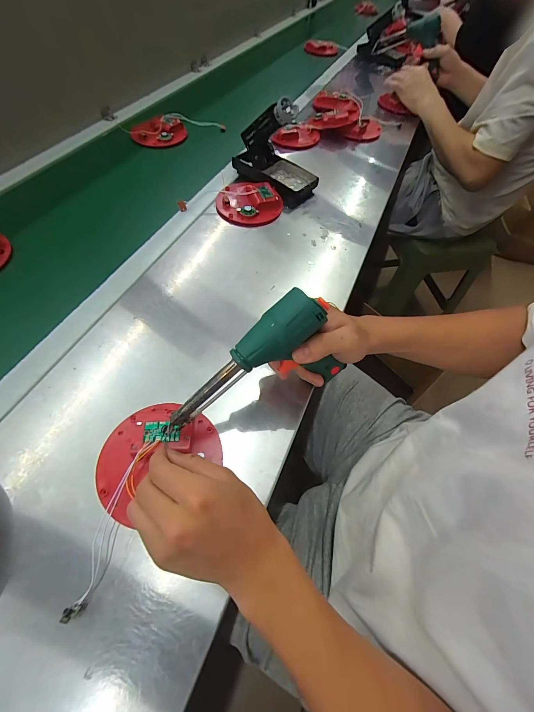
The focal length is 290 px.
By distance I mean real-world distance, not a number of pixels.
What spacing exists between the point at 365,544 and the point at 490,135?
0.870 meters

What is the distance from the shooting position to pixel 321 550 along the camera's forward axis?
0.393 metres

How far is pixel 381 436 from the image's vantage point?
0.472m

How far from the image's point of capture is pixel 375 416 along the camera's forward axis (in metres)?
0.490

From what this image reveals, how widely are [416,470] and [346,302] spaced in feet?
0.830

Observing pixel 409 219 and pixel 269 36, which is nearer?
pixel 409 219

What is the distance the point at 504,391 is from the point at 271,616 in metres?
0.252

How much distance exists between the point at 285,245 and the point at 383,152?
1.787 feet

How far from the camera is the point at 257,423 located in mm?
389

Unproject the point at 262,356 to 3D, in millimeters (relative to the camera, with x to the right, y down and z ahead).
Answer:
(-4, 1, 263)

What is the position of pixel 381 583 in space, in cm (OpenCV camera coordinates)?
(11.2, 22.3, 28.8)

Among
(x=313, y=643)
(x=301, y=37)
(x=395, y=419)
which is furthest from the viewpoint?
(x=301, y=37)

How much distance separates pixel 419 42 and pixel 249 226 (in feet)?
2.855

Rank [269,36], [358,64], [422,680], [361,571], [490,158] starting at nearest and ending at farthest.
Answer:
[422,680], [361,571], [490,158], [358,64], [269,36]

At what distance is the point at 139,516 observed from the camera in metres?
0.236

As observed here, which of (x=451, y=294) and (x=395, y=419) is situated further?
(x=451, y=294)

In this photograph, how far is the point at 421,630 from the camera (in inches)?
10.05

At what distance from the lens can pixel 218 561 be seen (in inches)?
8.81

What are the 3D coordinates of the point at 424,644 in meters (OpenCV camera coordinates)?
(0.135, 0.246, 0.251)

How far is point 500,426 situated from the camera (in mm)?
231

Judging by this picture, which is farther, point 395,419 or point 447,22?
point 447,22

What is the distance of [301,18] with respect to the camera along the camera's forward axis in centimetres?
139.1

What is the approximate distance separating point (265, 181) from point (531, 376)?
0.519 m
